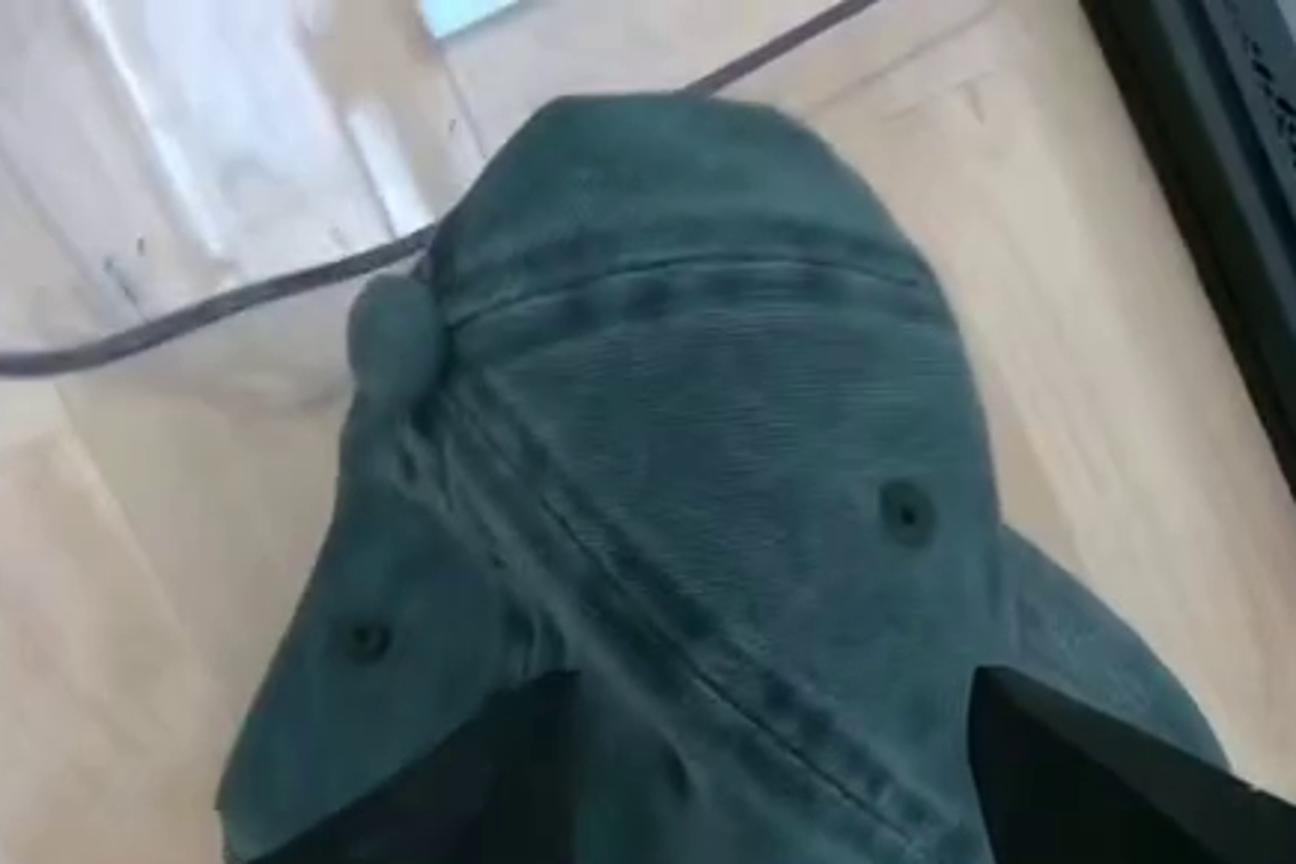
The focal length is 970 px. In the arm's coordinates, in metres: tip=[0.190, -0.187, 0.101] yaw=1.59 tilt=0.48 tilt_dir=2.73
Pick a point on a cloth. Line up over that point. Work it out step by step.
Cloth: at (668, 493)
Going straight down, the gripper lands at: (765, 703)
Offset right in the picture ~ -0.012 m
Offset up in the picture ~ 0.023 m
Picture right, in the arm's axes = (cos(yaw), sin(yaw)) = (cos(1.59), sin(1.59)) = (-0.019, 1.000)
Picture up, in the arm's axes = (-sin(yaw), cos(yaw)) = (-1.000, -0.019)
Move = offset right * picture right + offset up * picture up = -0.012 * (-0.019, 1.000) + 0.023 * (-1.000, -0.019) = (-0.023, -0.012) m
New position = tip + move = (0.190, -0.187) + (-0.023, -0.012) = (0.167, -0.199) m
Distance to move = sqrt((-0.023)**2 + (-0.012)**2) = 0.026 m
Lined up before moving (within 0.02 m)? 0.026 >= 0.02, so no
